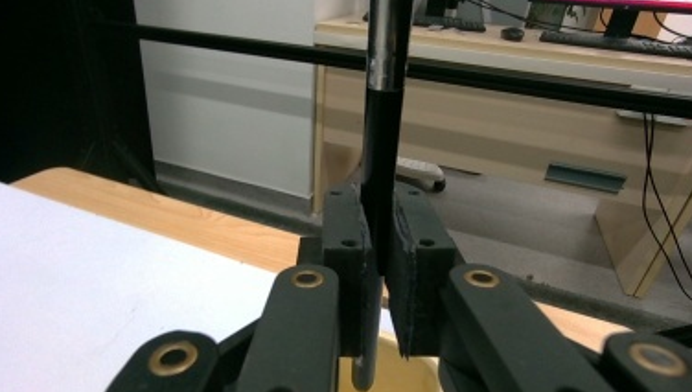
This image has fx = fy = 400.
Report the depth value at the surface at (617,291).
Around 136.0 centimetres.
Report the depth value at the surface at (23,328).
Around 31.9 centimetres.
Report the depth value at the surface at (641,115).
Around 107.4 centimetres.
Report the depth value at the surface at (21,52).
Around 119.5 centimetres.
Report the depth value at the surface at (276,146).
Around 157.3 centimetres.
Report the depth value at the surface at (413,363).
Around 20.2 centimetres.
